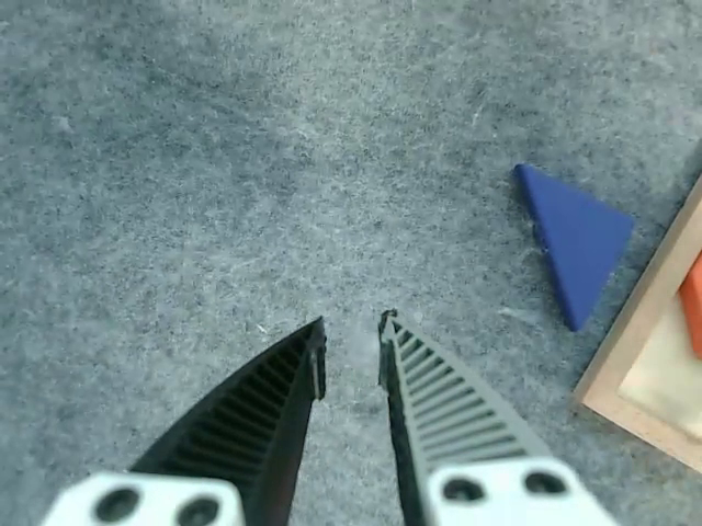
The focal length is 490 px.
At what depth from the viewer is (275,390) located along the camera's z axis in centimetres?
10.5

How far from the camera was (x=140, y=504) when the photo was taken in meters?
0.07

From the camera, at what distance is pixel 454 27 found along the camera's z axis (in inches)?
7.37

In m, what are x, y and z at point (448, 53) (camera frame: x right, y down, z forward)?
(0.037, -0.079, 0.187)

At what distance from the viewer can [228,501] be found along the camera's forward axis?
73mm

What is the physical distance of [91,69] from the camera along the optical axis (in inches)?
7.32

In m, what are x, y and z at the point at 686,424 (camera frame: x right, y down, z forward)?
(0.130, 0.062, 0.191)

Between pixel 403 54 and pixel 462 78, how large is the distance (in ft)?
0.08

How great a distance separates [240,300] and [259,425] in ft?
0.32

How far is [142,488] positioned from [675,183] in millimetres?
205

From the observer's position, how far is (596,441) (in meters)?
0.19

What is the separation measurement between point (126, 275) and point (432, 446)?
0.14 meters

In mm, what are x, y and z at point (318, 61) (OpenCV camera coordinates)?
(-12, -76, 187)

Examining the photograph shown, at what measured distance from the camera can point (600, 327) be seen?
19.2cm

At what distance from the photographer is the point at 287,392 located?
106 mm

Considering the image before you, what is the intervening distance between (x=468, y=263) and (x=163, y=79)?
13.4cm

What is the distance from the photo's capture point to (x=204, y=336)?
188 mm

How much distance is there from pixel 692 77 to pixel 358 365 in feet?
0.56
